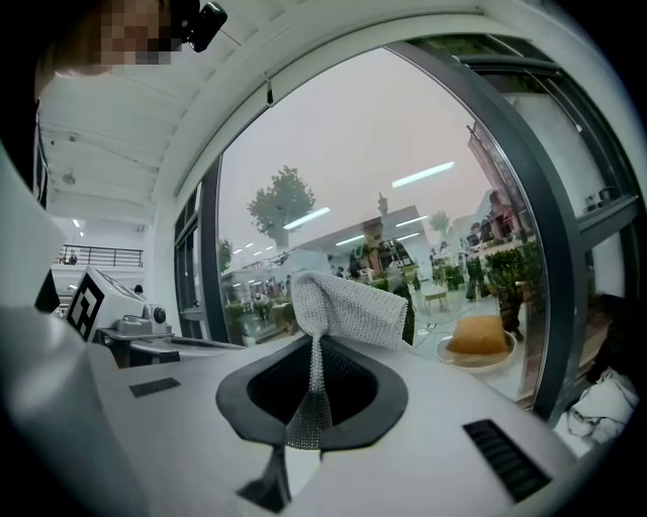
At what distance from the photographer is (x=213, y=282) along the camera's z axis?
0.914 m

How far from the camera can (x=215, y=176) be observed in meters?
1.066

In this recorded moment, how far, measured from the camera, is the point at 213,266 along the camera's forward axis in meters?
0.941

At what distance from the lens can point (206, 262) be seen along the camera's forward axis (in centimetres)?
90.1

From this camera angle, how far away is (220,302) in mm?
922

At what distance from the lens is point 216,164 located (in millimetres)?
1086

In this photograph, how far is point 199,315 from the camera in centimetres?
95.8

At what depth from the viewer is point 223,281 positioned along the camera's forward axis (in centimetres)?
97.8
